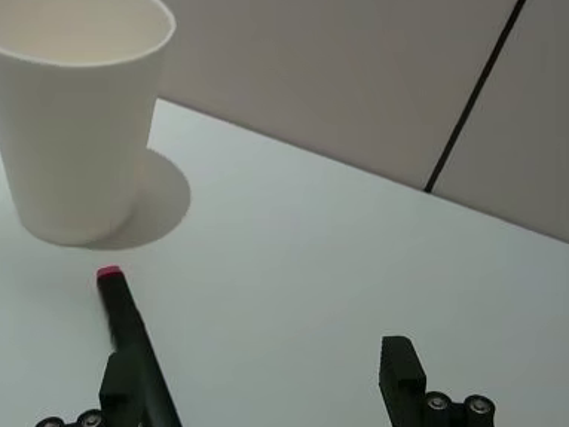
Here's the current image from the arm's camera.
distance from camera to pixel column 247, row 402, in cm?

26.1 cm

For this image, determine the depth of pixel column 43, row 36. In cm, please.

27.6 cm

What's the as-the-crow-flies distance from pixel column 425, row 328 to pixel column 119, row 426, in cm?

19.9 cm

